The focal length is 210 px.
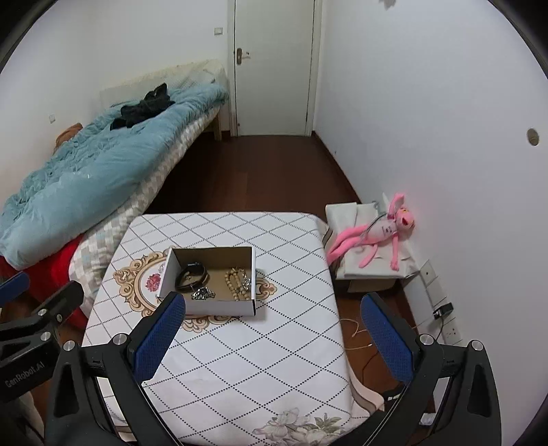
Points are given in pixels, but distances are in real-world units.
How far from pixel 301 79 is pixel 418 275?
6.887 ft

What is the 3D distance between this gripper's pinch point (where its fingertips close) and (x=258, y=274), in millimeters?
333

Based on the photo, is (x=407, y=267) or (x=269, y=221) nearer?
(x=269, y=221)

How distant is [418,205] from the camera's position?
2.317ft

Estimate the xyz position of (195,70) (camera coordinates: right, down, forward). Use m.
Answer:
(-0.755, -1.605, 1.520)

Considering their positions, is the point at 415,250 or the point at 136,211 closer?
the point at 136,211

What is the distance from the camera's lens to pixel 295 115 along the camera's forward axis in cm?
208.9

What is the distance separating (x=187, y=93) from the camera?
1.41m

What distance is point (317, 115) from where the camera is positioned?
79.18 inches

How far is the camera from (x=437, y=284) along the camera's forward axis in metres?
0.59

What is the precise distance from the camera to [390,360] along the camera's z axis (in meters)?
0.07

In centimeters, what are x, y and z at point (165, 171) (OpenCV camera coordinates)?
(-48.3, -27.9, 84.5)

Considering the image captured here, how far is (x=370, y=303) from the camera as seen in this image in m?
0.10

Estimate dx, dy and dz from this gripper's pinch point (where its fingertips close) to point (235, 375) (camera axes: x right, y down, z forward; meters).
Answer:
(-0.065, 0.210, 0.174)

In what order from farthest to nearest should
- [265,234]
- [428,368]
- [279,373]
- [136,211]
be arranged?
1. [136,211]
2. [265,234]
3. [279,373]
4. [428,368]

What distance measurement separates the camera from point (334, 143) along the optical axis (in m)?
1.67

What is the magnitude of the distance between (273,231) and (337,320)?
0.913 ft

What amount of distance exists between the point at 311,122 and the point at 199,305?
235.9 cm

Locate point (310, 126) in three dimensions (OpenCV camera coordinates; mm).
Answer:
(435, -1232, 2187)

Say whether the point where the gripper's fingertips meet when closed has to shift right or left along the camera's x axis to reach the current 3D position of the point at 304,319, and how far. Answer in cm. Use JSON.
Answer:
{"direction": "right", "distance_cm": 6.2}

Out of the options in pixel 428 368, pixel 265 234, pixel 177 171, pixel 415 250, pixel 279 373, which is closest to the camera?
pixel 428 368

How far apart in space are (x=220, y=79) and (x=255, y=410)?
7.591 feet

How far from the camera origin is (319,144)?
2.07 meters

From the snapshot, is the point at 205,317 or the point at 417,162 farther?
the point at 417,162

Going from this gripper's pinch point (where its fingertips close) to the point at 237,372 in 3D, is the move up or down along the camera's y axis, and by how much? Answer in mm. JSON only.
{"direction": "down", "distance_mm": 204}

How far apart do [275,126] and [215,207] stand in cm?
141.0

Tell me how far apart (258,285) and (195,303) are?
145 millimetres
